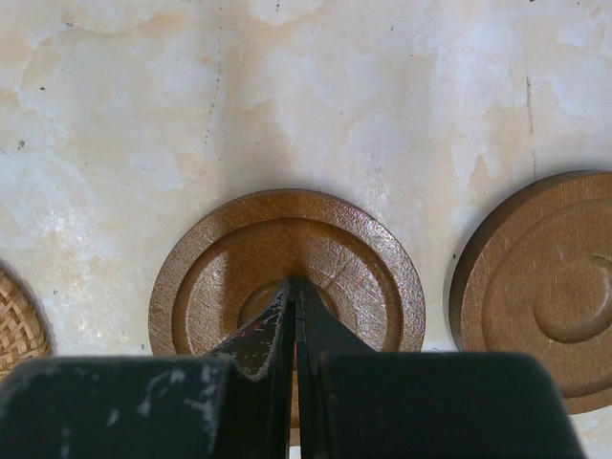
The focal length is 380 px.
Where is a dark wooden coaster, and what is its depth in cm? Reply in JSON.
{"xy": [222, 273], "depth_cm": 14.7}
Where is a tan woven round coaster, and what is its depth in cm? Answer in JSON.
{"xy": [22, 334], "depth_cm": 14.7}
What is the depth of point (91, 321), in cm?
15.3
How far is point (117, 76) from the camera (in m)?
0.13
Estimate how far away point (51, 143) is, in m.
0.14
